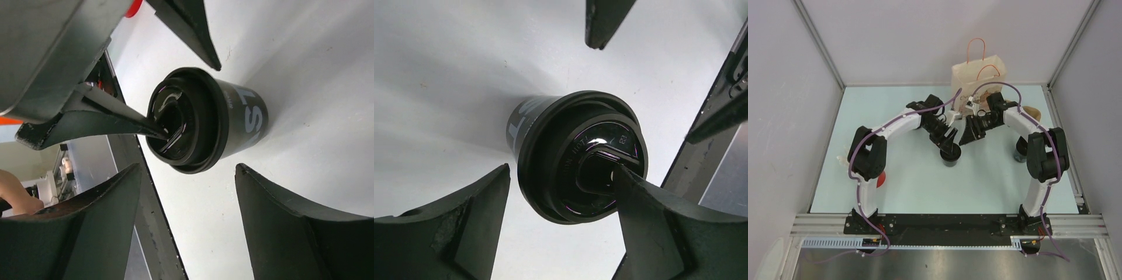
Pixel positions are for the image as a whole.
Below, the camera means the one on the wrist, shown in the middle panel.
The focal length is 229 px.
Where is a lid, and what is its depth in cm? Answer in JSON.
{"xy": [562, 169], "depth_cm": 12.7}
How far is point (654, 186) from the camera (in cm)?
9.8
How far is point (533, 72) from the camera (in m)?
0.21
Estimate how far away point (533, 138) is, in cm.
12.7
